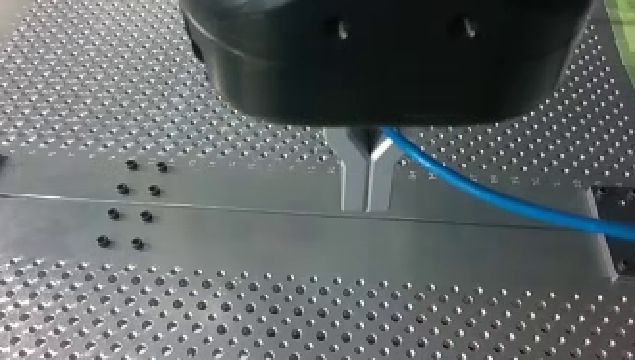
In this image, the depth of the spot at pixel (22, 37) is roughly 0.71 meters.
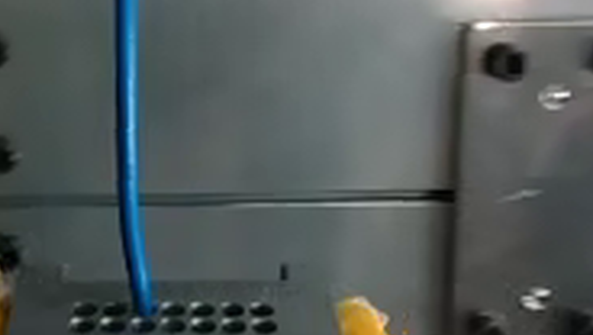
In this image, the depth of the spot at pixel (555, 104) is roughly 0.28 meters.
